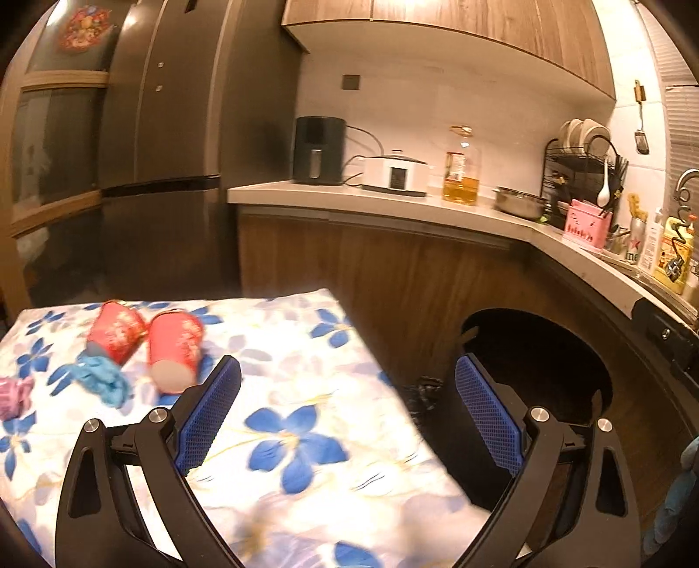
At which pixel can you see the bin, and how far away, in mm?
(538, 350), 330 mm

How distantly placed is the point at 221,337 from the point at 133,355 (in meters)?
0.134

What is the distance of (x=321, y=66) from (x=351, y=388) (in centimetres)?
143.3

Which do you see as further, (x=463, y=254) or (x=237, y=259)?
(x=237, y=259)

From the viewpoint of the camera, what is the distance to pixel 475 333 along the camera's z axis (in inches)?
13.56

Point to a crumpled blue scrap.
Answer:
[102, 378]

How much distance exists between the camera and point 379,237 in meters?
0.791

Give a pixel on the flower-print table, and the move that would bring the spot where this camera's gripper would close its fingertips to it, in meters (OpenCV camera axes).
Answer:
[306, 385], offset (-0.047, 0.080, 0.164)

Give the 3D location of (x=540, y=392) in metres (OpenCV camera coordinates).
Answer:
(0.305, 0.169, 0.322)

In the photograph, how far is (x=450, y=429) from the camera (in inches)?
9.87

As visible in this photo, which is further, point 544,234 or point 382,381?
point 544,234

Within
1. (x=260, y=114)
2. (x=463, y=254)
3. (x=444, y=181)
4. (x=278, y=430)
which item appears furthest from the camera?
(x=444, y=181)

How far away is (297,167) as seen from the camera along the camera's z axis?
101.6 cm

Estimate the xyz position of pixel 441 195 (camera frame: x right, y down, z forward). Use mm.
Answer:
(429, -412, 1137)

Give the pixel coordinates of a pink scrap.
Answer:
(16,396)

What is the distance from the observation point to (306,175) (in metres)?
0.998

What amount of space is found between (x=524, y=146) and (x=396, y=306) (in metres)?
1.072

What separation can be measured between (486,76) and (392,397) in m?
1.465

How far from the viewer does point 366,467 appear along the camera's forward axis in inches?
7.82

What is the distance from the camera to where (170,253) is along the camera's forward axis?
0.788m

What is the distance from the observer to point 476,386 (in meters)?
0.087
